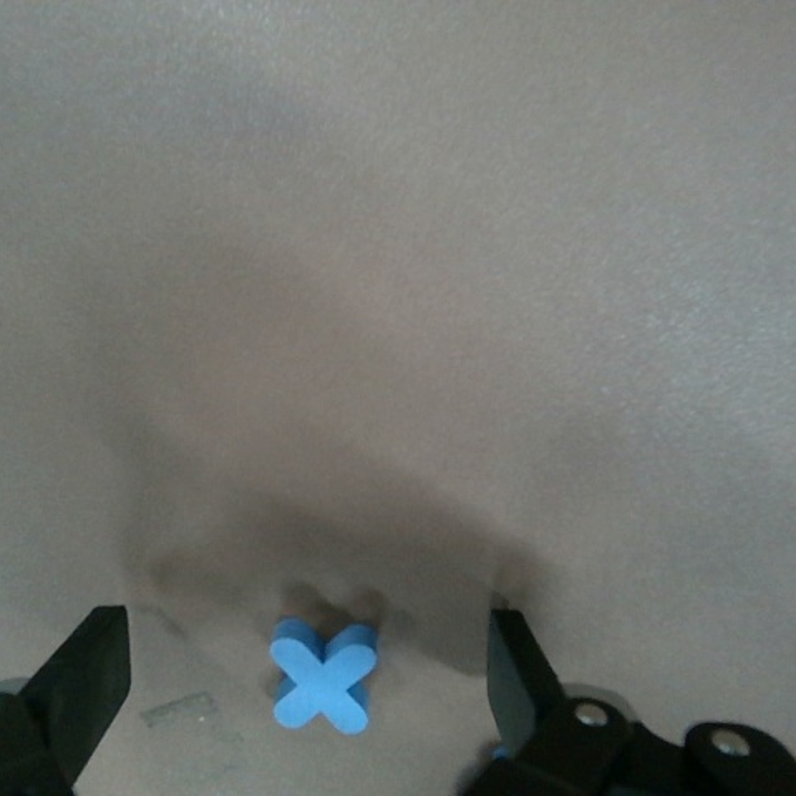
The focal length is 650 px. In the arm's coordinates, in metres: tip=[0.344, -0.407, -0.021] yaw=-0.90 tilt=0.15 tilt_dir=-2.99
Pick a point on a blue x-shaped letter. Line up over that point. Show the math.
Blue x-shaped letter: at (322, 677)
Going straight down, the gripper lands at: (308, 648)
Error right in the image ≈ 0.007 m
Error up in the image ≈ 0.005 m, after correcting for the viewing angle (in raw pixels, the point is below the landing spot)
Image right, in the arm's axes = (cos(yaw), sin(yaw)) = (cos(-0.90), sin(-0.90)) = (0.622, -0.783)
Image up, in the arm's axes = (-sin(yaw), cos(yaw)) = (0.783, 0.622)
Move = error right * image right + error up * image up = 0.007 * (0.622, -0.783) + 0.005 * (0.783, 0.622) = (0.008, -0.002) m
New position = tip + move = (0.344, -0.407) + (0.008, -0.002) = (0.352, -0.409) m
Length of the move = sqrt(0.008^2 + (-0.002)^2) = 0.008 m
Lined up before the move (within 0.02 m)? 0.008 < 0.02, so yes
